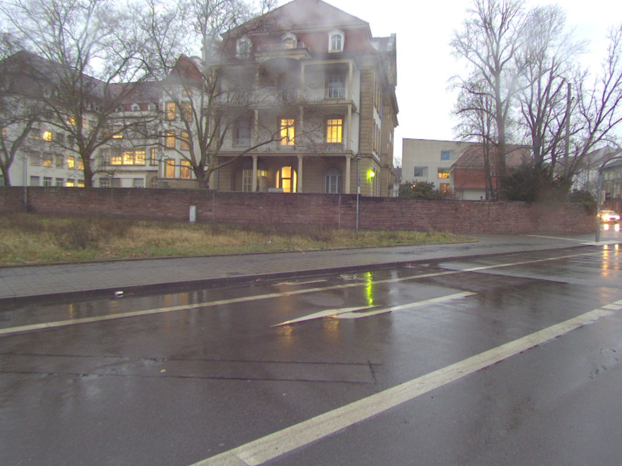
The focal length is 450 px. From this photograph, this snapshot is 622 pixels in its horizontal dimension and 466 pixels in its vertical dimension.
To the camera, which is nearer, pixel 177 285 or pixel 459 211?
pixel 177 285

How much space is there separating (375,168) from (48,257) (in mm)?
38917

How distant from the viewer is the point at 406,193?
1227 inches

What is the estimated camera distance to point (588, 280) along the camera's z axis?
11142 mm

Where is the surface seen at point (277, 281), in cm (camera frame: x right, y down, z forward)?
(-76, 103, 1014)

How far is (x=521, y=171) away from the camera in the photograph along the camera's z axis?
32960 mm

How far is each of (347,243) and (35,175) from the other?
203ft

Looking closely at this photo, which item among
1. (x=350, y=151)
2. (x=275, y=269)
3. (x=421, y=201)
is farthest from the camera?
(x=350, y=151)

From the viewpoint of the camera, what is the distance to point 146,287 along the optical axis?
857cm

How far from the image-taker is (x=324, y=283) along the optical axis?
32.1ft

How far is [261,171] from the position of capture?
42846 millimetres

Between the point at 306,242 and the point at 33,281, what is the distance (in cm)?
1018

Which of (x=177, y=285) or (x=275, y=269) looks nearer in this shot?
(x=177, y=285)

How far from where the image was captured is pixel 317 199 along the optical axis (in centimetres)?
3088

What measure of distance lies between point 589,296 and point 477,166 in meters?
51.6

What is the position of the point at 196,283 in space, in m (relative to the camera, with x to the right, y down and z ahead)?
(-2.35, 0.99, 9.28)

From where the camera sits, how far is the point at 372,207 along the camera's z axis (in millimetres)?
30648

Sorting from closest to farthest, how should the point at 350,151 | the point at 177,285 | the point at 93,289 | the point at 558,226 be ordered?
the point at 93,289, the point at 177,285, the point at 558,226, the point at 350,151

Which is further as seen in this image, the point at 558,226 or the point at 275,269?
the point at 558,226

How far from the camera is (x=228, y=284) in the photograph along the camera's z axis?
933 cm

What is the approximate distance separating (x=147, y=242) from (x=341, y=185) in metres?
31.6

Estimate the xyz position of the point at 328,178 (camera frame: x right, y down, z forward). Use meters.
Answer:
(1.66, -5.15, 44.36)

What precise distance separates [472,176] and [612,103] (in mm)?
33360
